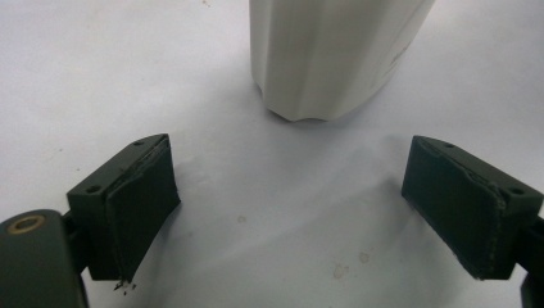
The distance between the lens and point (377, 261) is 3.7 inches.
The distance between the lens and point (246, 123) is 4.5 inches.
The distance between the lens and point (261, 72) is 4.1 inches.
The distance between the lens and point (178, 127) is 4.5 inches.
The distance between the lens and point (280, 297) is 3.5 inches.
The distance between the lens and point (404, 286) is 3.6 inches.
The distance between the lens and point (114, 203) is 2.5 inches.
